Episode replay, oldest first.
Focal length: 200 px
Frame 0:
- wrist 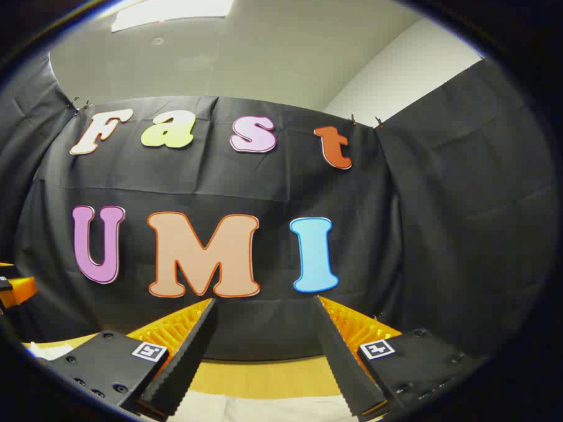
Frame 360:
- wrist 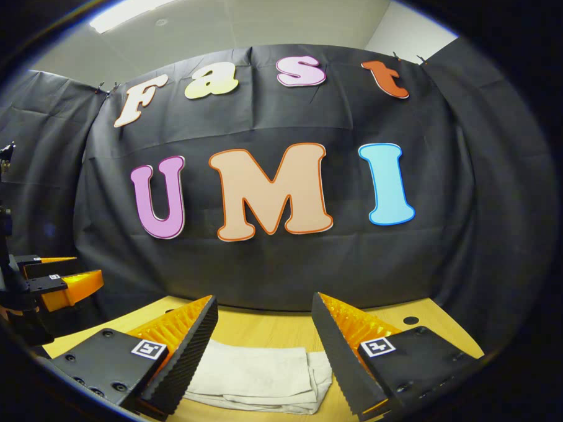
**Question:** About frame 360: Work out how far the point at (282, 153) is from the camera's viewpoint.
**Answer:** 21.9 inches or so.

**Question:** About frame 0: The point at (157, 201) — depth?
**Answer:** Looks like 19.0 inches.

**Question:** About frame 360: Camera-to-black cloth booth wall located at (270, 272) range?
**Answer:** The black cloth booth wall located at (270, 272) sits about 23.2 inches away.

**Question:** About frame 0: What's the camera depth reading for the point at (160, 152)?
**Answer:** Maybe 20.9 inches.

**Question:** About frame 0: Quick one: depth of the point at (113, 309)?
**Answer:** Its depth is about 14.2 inches.

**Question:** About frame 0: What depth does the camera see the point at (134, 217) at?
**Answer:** 17.7 inches, roughly.

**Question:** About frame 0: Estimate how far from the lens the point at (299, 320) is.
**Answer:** That's 21.3 inches.

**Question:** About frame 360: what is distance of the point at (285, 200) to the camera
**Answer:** I'd say 22.0 inches.

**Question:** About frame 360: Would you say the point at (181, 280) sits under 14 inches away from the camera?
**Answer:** no

